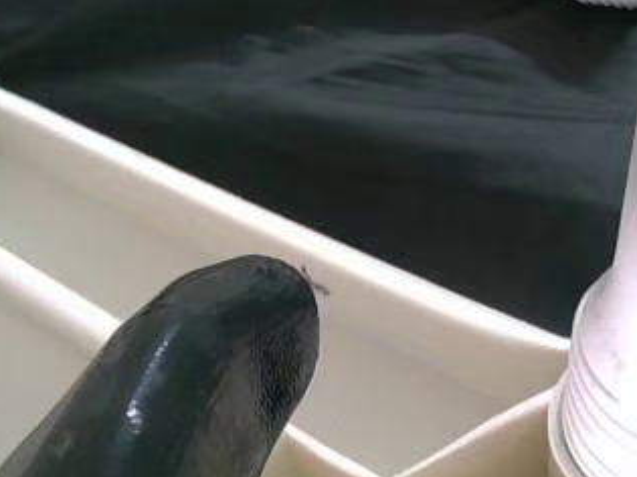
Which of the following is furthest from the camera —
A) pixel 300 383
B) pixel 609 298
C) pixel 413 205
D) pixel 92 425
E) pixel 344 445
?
pixel 413 205

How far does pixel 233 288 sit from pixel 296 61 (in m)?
0.277

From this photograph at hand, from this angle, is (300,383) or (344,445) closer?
(300,383)

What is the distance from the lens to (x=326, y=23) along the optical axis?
1.223ft

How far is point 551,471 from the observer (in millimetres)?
186

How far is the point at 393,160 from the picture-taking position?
11.76 inches

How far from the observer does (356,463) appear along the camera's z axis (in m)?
0.200

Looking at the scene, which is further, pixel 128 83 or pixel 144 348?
pixel 128 83

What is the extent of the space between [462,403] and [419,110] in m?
0.143

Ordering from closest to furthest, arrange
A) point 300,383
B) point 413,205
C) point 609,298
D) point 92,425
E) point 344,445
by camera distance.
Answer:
1. point 92,425
2. point 300,383
3. point 609,298
4. point 344,445
5. point 413,205

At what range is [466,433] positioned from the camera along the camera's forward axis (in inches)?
8.05

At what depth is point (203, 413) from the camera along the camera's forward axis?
7.1cm

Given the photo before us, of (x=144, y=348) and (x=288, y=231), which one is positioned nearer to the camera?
(x=144, y=348)

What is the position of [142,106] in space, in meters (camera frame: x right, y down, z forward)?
(-0.070, -0.055, 0.352)

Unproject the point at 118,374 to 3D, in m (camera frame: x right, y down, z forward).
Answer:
(-0.016, 0.011, 0.072)

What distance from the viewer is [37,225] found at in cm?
29.0

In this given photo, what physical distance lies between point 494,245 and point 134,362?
19.6 centimetres

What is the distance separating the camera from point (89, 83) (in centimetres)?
37.4

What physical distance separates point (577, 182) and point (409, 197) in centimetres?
5.8

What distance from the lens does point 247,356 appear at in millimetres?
84

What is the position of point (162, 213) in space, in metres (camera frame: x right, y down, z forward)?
(-0.049, -0.009, 0.275)

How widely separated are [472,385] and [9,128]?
0.203 metres
